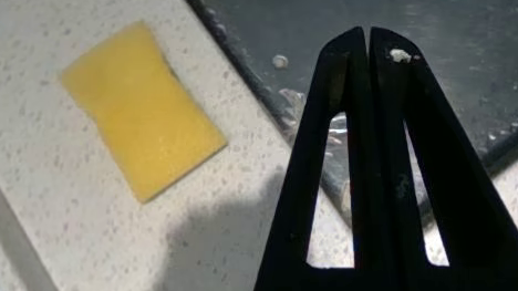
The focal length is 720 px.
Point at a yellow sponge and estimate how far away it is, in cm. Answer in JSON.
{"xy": [159, 133], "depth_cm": 41.3}
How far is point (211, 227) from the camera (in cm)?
41.9
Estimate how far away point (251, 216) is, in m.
0.419
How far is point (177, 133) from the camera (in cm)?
41.3
